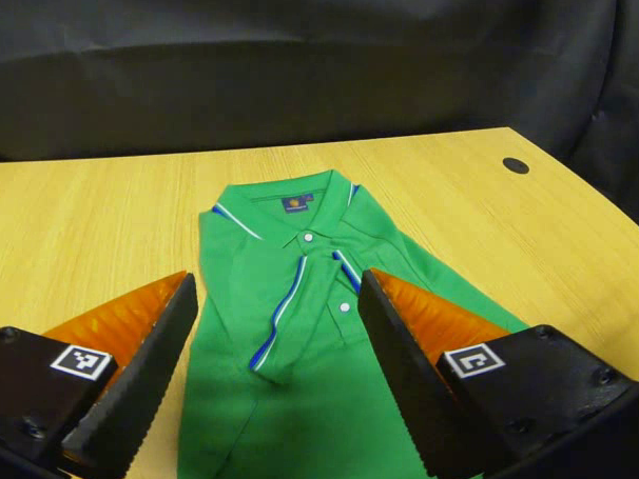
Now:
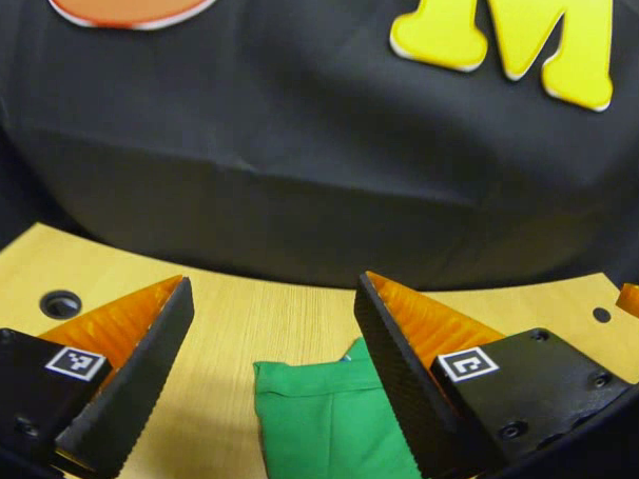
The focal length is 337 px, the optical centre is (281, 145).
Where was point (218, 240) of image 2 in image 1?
[94, 125]
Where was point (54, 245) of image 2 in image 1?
out of view
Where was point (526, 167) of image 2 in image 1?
[347, 6]
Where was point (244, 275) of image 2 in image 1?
[123, 154]
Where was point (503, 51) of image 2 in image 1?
out of view
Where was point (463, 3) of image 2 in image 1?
out of view
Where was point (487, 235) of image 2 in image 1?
[332, 75]
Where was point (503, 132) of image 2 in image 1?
out of view
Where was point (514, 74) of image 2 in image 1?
out of view
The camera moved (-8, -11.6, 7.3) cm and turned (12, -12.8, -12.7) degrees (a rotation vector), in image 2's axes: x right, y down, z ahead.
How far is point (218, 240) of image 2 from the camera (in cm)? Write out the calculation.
Match in image 1: (94, 125)
Lens distortion: too large to triangulate
Estimated depth ≈ 38.6 cm
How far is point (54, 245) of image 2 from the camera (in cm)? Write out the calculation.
Match in image 1: out of view, so can't triangulate
Estimated depth ≈ 36.8 cm
